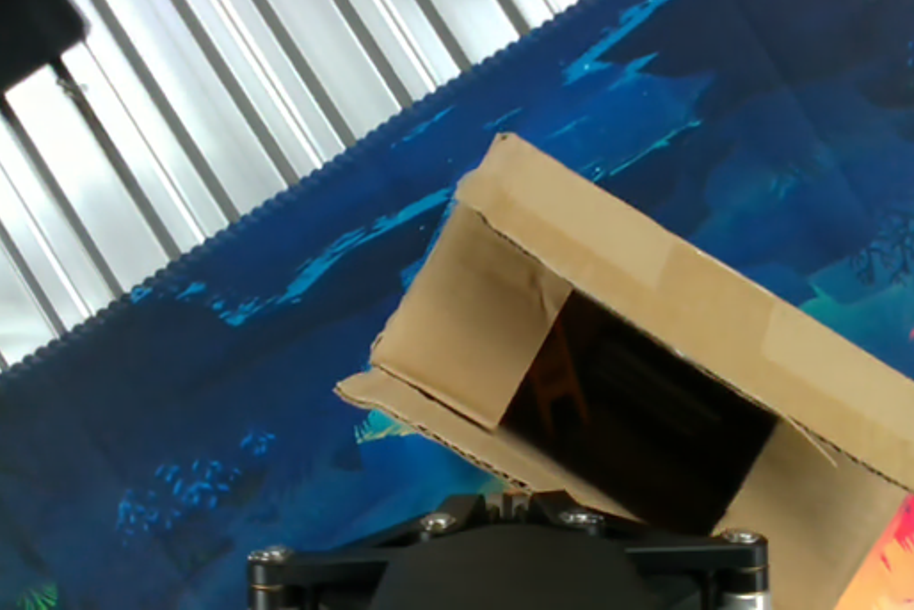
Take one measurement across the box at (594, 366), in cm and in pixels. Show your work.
True span ~ 20.7 cm
Edge pixels: (425, 264), (877, 537)
Span in the image = sqrt((877 - 425)**2 + (537 - 264)**2) = 528 px
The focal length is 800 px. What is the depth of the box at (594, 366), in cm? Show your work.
Depth = focal length * true span / span in the image = 800 * 20.7 / 528 = 31.4 cm
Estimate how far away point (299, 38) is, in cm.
46.3
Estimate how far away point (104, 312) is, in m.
0.459
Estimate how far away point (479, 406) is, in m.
0.321
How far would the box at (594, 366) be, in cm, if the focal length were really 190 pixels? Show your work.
Depth = focal length * true span / span in the image = 190 * 20.7 / 528 = 7.4 cm
